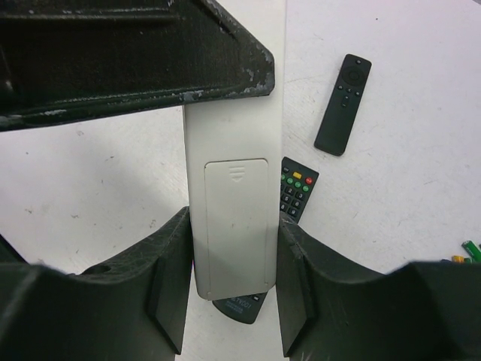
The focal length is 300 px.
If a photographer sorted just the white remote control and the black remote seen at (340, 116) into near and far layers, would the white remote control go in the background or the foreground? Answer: the foreground
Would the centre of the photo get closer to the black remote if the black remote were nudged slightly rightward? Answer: no
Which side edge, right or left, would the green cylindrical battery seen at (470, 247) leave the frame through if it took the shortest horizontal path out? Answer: right
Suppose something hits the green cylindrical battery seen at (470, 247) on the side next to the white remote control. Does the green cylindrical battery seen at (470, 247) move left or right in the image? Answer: right
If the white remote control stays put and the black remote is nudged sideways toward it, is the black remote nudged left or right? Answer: left
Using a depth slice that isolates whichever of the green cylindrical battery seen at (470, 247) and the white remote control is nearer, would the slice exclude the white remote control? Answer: no
